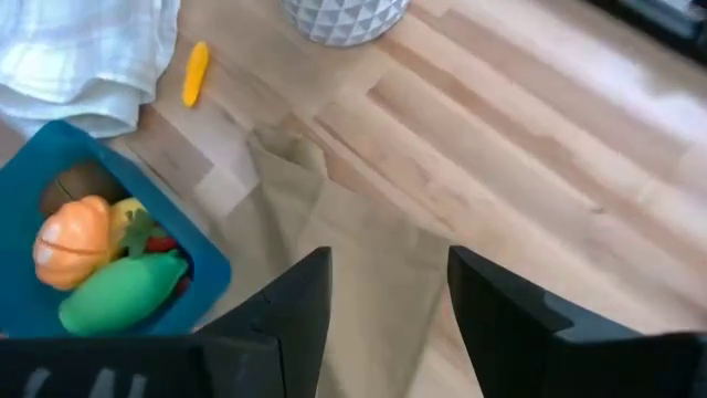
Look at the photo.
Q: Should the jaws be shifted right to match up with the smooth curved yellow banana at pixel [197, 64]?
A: No.
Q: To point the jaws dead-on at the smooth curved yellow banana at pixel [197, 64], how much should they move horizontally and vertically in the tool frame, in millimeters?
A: You'd move 165 millimeters left and 57 millimeters up.
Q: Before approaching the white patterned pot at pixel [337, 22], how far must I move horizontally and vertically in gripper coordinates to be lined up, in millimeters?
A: Move 30 millimeters left and 88 millimeters up.
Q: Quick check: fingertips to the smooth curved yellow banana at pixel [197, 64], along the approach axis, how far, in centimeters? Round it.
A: About 26 centimeters along the axis.
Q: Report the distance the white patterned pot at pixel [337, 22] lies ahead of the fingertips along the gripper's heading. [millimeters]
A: 229 millimeters in the pointing direction.
